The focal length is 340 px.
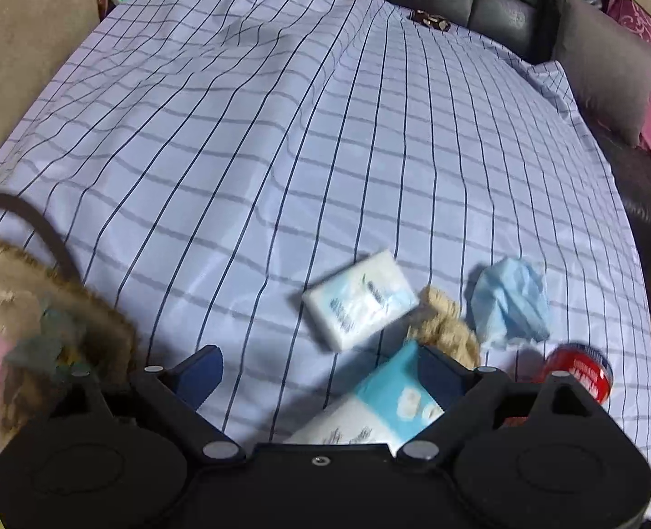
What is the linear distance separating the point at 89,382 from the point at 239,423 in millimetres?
165

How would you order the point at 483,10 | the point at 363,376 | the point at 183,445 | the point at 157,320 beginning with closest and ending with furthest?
1. the point at 183,445
2. the point at 157,320
3. the point at 363,376
4. the point at 483,10

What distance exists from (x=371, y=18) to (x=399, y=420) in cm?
64.0

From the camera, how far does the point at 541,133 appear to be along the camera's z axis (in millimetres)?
442

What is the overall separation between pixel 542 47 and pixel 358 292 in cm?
105.1

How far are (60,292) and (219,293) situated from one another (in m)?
0.12

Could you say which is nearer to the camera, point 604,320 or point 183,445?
point 183,445

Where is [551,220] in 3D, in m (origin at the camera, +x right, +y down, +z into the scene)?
(0.272, -0.054, 0.343)

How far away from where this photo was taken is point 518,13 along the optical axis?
70.1 cm

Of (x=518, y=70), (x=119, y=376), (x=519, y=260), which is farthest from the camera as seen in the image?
(x=518, y=70)

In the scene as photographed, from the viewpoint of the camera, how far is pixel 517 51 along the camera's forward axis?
767 millimetres

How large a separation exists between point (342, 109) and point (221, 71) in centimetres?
14.1

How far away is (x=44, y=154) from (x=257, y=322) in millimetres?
254

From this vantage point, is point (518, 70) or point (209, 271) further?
point (518, 70)

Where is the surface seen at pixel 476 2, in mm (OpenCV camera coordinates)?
(448, -779, 709)

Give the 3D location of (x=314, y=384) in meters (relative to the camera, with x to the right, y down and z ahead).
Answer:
(-0.008, 0.088, 0.240)

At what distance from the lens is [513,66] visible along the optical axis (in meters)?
0.65

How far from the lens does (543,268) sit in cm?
30.5

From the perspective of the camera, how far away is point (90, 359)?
141 millimetres

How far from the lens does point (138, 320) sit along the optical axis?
20.6 cm

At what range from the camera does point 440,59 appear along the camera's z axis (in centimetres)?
48.2

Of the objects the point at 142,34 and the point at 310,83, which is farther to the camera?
the point at 142,34

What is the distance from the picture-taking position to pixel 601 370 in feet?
0.65
